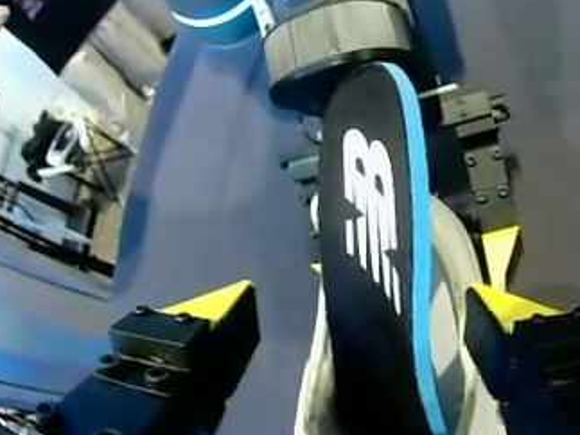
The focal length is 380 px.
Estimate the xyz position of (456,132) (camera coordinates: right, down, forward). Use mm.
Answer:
(83, -42, 172)

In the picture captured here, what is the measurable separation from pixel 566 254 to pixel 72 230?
8.846 feet

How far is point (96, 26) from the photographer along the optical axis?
116.5cm

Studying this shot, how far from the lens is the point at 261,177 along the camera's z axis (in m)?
0.355

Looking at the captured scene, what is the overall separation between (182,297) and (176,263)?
0.039 m

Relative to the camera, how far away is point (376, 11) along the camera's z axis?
0.428ft

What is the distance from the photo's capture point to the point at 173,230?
413 mm

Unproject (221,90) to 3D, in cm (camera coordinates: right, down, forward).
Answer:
(-8.9, -15.4, 45.1)

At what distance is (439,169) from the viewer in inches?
7.45

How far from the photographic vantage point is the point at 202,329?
0.092 m

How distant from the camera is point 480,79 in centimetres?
24.9

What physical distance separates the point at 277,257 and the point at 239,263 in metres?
0.042

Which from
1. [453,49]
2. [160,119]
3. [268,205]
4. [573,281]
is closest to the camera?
[573,281]

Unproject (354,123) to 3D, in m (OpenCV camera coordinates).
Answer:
(0.021, -0.031, 0.120)

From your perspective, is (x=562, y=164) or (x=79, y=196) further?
(x=79, y=196)

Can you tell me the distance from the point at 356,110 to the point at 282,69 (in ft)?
0.143

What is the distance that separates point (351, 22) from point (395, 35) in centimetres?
1.9

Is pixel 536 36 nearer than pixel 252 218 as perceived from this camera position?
Yes

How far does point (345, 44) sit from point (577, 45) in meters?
0.216

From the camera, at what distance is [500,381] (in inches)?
3.21

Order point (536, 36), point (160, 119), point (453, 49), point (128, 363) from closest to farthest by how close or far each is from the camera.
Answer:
1. point (128, 363)
2. point (536, 36)
3. point (453, 49)
4. point (160, 119)

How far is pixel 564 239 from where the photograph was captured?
0.185m

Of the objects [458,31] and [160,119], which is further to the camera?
[160,119]
